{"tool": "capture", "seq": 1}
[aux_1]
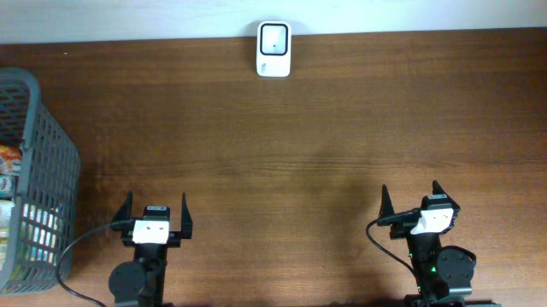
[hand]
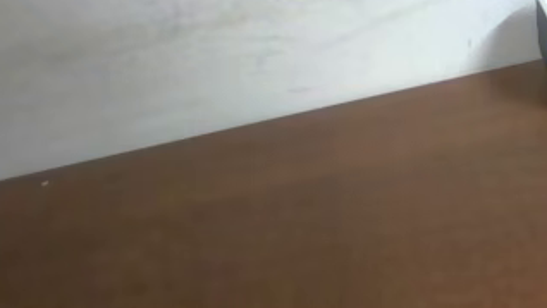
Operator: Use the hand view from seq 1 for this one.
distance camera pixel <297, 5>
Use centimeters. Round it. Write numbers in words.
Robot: Fifty-nine centimetres.
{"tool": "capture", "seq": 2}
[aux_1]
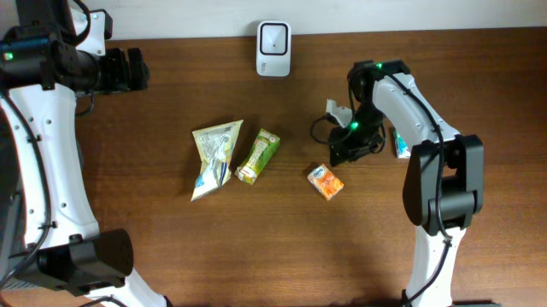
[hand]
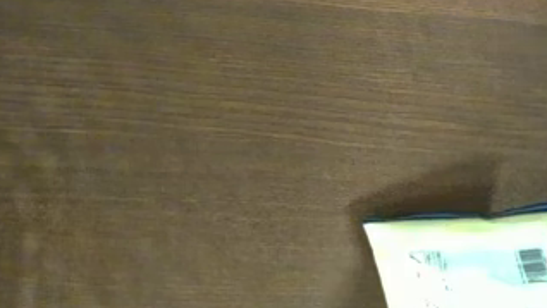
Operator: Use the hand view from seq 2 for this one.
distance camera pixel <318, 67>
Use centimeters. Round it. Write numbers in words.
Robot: Forty-one centimetres.
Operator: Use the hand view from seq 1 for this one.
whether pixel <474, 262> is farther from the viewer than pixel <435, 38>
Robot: No.
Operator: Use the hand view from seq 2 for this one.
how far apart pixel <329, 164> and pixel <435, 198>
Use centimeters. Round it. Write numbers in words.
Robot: Eight centimetres.
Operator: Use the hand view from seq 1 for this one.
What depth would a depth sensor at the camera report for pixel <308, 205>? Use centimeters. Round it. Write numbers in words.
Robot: Forty-six centimetres.
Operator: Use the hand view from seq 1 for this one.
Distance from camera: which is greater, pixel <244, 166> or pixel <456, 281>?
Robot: Pixel <244, 166>.
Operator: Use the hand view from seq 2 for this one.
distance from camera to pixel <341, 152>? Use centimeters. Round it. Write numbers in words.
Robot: Forty-one centimetres.
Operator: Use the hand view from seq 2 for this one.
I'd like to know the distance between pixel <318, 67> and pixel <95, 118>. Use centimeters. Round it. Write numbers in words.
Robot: Sixteen centimetres.
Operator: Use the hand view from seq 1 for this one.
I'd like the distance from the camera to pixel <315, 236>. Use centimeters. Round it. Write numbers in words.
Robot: Forty-two centimetres.
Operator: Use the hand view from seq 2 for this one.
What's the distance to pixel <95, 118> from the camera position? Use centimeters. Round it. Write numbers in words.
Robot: Forty-one centimetres.
